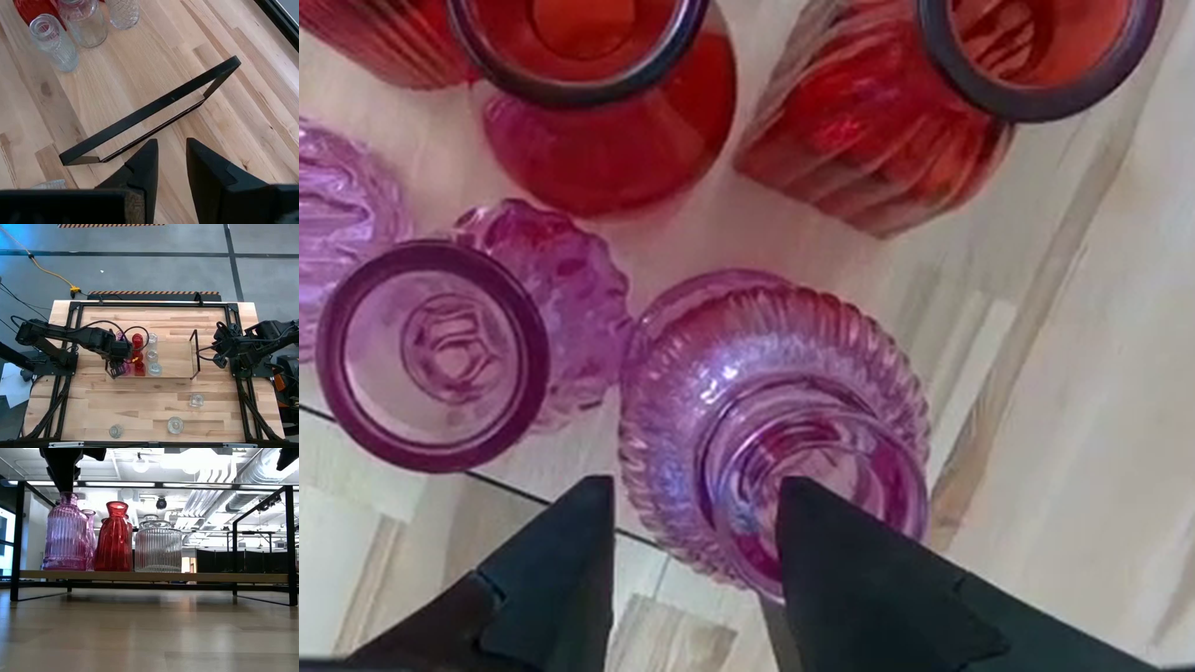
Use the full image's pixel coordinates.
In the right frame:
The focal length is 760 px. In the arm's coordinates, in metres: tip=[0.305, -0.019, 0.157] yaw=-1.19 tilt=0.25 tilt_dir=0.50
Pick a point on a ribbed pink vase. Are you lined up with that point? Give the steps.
Ribbed pink vase: at (774, 421)
Where the gripper would land: (707, 508)
Error right in the image ≈ 0.010 m
Error up in the image ≈ 0.013 m
Image right, in the arm's axes = (cos(yaw), sin(yaw)) = (cos(-1.19), sin(-1.19)) = (0.372, -0.928)
Image up, in the arm's axes = (-sin(yaw), cos(yaw)) = (0.928, 0.372)
Move = error right * image right + error up * image up = 0.010 * (0.372, -0.928) + 0.013 * (0.928, 0.372) = (0.016, -0.004) m
Target = tip + move = (0.305, -0.019) + (0.016, -0.004) = (0.321, -0.023) m
Length of the move = sqrt(0.016^2 + (-0.004)^2) = 0.016 m
Lined up (within 0.02 m)? 0.016 < 0.02, so yes
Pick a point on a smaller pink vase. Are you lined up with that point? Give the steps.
Smaller pink vase: at (447, 353)
Where the gripper would land: (707, 508)
Error right in the image ≈ -0.040 m
Error up in the image ≈ 0.023 m
Image right, in the arm's axes = (cos(yaw), sin(yaw)) = (cos(-1.19), sin(-1.19)) = (0.372, -0.928)
Image up, in the arm's axes = (-sin(yaw), cos(yaw)) = (0.928, 0.372)
Move = error right * image right + error up * image up = -0.040 * (0.372, -0.928) + 0.023 * (0.928, 0.372) = (0.006, 0.046) m
Target = tip + move = (0.305, -0.019) + (0.006, 0.046) = (0.311, 0.027) m
Length of the move = sqrt(0.006^2 + 0.046^2) = 0.046 m
Lined up (within 0.02 m)? 0.046 >= 0.02, so no
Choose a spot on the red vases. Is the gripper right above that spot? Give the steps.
Red vases: at (585, 59)
Where the gripper would land: (707, 508)
Error right in the image ≈ -0.019 m
Error up in the image ≈ 0.070 m
Image right, in the arm's axes = (cos(yaw), sin(yaw)) = (cos(-1.19), sin(-1.19)) = (0.372, -0.928)
Image up, in the arm's axes = (-sin(yaw), cos(yaw)) = (0.928, 0.372)
Move = error right * image right + error up * image up = -0.019 * (0.372, -0.928) + 0.070 * (0.928, 0.372) = (0.058, 0.044) m
Target = tip + move = (0.305, -0.019) + (0.058, 0.044) = (0.363, 0.025) m
Length of the move = sqrt(0.058^2 + 0.044^2) = 0.073 m
Lined up (within 0.02 m)? 0.073 >= 0.02, so no
